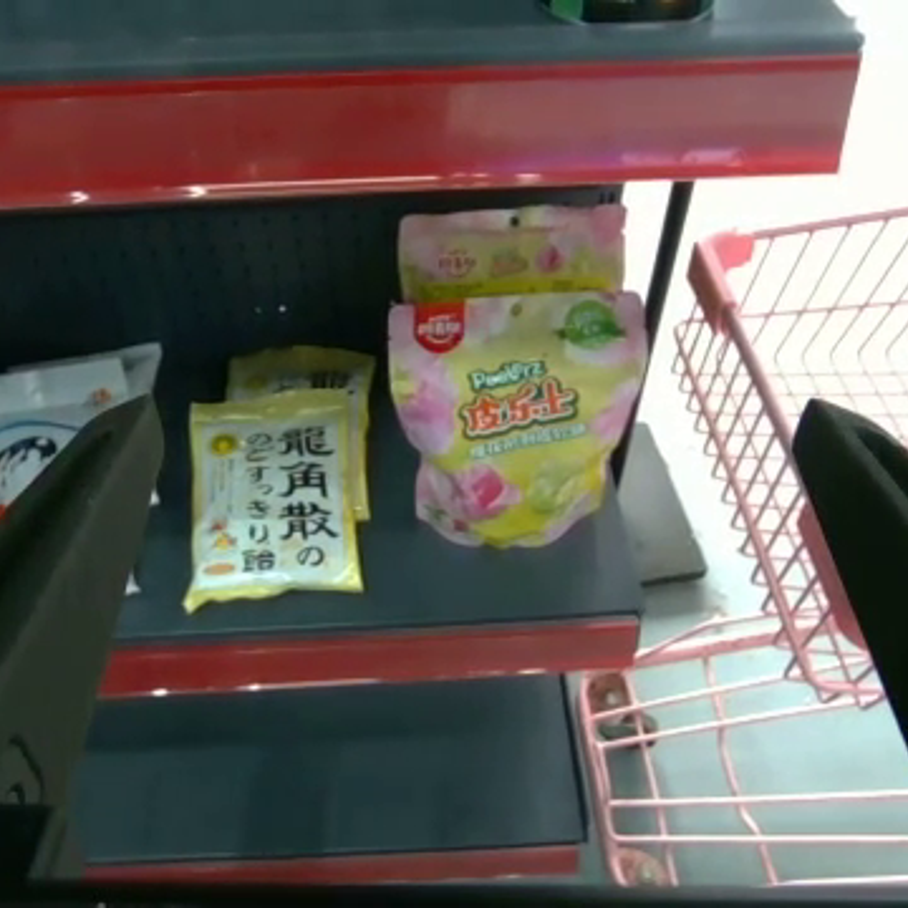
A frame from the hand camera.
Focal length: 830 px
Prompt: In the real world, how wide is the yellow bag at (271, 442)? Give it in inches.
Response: approximately 4.8 inches

